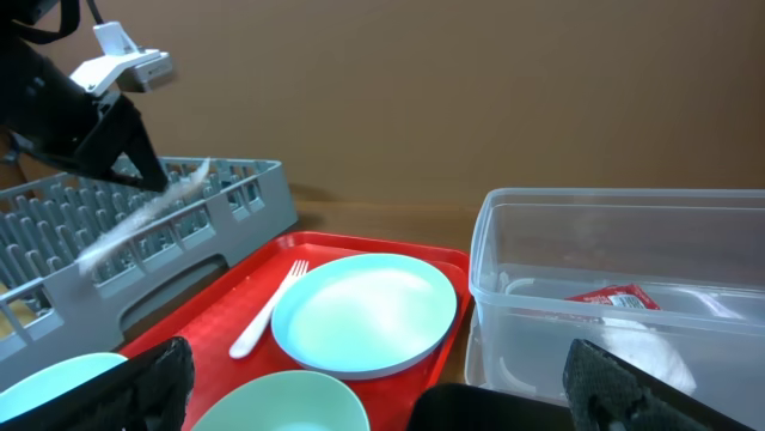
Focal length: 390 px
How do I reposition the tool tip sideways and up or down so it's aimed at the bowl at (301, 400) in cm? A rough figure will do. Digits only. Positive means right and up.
-6, -17
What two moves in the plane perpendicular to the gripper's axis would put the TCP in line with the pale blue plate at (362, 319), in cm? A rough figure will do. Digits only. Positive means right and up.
-2, -19
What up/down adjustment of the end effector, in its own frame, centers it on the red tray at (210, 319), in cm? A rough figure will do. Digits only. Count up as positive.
-21
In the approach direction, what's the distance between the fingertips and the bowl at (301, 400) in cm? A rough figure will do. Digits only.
12
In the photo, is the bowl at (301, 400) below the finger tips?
yes
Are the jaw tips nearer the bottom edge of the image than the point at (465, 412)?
no
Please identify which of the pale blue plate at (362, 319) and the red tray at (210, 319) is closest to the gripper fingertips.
pale blue plate
